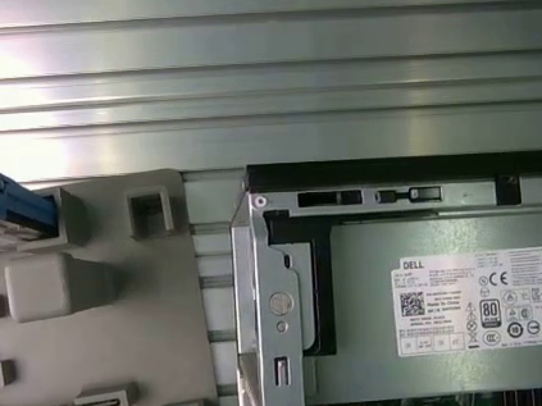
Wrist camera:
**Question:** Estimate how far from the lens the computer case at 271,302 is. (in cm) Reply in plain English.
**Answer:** About 20.1 cm.

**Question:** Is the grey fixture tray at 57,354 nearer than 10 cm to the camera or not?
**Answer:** Nope

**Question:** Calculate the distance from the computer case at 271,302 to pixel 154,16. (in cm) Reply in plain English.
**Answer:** The distance is about 28.0 cm.

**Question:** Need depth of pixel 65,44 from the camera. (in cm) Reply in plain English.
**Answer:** Close to 38.2 cm.

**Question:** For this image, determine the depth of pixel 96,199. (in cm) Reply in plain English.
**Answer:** Estimated at 36.1 cm.

